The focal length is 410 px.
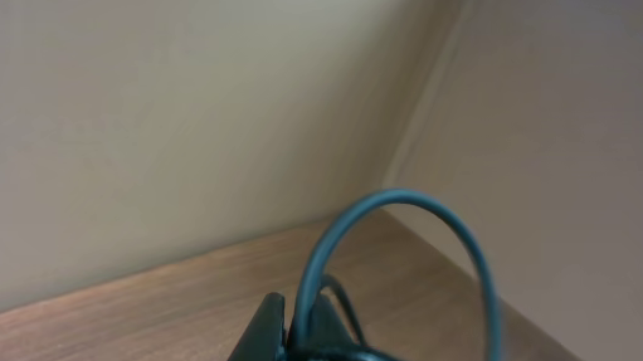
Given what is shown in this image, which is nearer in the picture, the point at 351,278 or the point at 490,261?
the point at 351,278

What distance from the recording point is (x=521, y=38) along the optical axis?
0.78 metres

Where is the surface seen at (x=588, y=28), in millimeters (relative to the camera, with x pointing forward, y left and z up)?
(704, -453, 259)

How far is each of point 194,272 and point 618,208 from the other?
0.72m

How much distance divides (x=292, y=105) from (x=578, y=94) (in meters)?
0.50

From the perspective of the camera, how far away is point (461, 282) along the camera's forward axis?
882 mm

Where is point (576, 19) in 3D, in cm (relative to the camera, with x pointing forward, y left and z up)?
(71.3, -44.0, 27.8)

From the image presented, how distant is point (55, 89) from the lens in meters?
0.42

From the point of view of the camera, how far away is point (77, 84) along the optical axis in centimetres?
43.3

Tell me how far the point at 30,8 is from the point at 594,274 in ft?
3.02

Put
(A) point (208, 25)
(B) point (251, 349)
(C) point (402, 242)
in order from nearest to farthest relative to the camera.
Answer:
(B) point (251, 349) < (A) point (208, 25) < (C) point (402, 242)

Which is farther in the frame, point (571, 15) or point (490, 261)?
point (490, 261)

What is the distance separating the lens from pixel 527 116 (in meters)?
0.79

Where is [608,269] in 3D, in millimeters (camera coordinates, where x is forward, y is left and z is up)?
(739, -501, -156)

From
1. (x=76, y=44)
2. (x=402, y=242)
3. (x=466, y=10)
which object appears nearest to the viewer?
(x=76, y=44)

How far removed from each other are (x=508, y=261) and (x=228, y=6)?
0.72 meters

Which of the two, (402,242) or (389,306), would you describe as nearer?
(389,306)

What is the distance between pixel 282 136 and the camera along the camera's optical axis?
2.321ft

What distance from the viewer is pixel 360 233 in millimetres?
926

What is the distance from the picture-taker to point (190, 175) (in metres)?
0.61

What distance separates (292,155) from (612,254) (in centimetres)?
58.6

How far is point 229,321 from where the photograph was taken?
0.60m

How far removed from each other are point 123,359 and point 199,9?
44.5 cm
